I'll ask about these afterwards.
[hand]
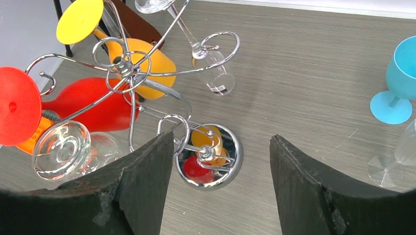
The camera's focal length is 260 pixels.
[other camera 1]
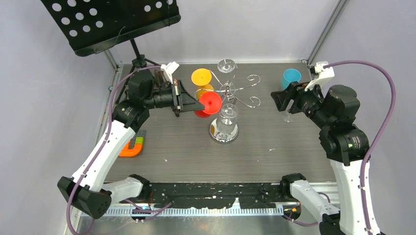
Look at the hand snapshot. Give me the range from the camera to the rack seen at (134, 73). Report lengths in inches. 11.2 inches.
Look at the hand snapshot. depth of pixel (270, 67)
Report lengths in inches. 24.3 inches.
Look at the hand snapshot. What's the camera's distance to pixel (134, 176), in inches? 3.5 inches.
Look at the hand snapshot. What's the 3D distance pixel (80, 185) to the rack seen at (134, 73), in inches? 8.8 inches.
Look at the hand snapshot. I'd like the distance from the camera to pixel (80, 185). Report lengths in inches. 3.0 inches.
